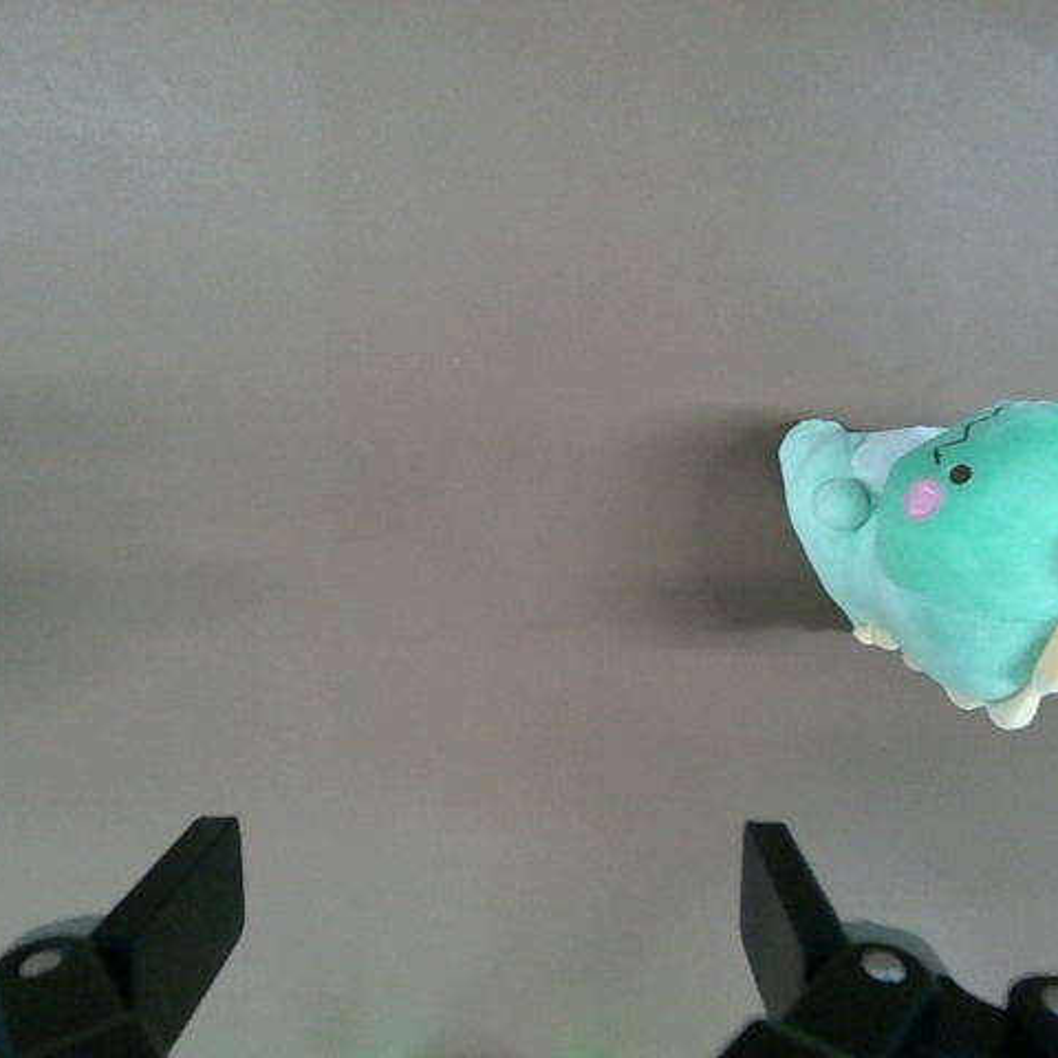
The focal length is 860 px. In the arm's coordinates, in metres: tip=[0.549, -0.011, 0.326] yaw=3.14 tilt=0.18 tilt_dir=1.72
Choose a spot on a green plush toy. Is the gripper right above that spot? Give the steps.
Green plush toy: at (984, 549)
Going straight down, the gripper lands at: (514, 472)
Error right in the picture ≈ 0.180 m
Error up in the picture ≈ 0.003 m
Picture right, in the arm's axes = (cos(yaw), sin(yaw)) = (cos(3.14), sin(3.14)) = (-1.000, 0.002)
Picture up, in the arm's axes = (-sin(yaw), cos(yaw)) = (-0.002, -1.000)
Move = error right * picture right + error up * picture up = 0.180 * (-1.000, 0.002) + 0.003 * (-0.002, -1.000) = (-0.180, -0.003) m
New position = tip + move = (0.549, -0.011) + (-0.180, -0.003) = (0.369, -0.014) m
Distance to move = sqrt((-0.180)^2 + (-0.003)^2) = 0.180 m
Lined up (within 0.02 m)? 0.180 >= 0.02, so no
